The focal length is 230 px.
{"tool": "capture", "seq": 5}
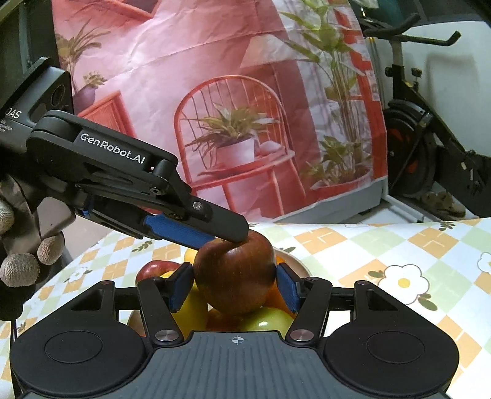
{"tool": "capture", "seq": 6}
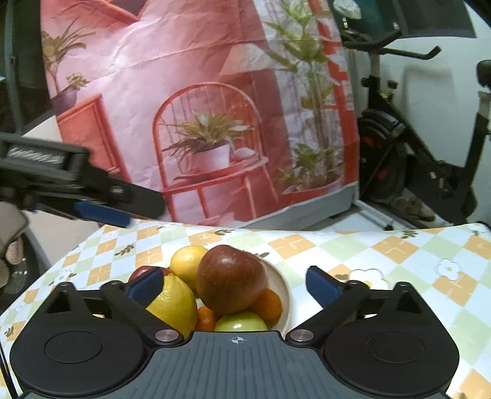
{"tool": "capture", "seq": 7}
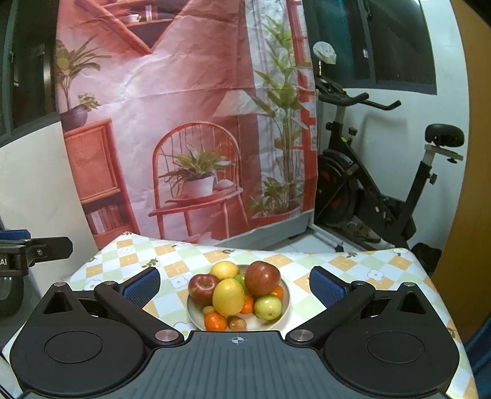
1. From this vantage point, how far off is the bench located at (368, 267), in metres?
0.457m
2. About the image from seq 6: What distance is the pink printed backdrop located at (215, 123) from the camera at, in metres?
0.784m
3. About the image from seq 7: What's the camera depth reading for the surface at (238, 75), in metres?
0.888m
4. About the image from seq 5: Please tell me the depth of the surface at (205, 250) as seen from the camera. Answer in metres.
0.135m
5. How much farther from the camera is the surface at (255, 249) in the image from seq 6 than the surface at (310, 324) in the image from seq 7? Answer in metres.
0.281m
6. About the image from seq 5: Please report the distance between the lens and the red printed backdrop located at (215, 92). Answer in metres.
0.708m
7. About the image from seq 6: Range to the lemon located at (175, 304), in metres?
0.180m
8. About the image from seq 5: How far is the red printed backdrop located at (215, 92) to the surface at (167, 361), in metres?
0.806m
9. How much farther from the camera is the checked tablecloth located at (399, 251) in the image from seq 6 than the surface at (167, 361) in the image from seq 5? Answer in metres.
0.200m
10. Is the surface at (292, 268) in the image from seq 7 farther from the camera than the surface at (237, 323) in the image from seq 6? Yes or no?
yes
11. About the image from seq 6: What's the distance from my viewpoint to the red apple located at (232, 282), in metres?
0.174m
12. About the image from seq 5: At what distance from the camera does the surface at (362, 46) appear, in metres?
0.681m
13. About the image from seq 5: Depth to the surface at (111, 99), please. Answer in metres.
0.644m
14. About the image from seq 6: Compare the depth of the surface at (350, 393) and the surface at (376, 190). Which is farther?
the surface at (376, 190)
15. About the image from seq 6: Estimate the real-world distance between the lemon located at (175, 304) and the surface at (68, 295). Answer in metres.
0.121m
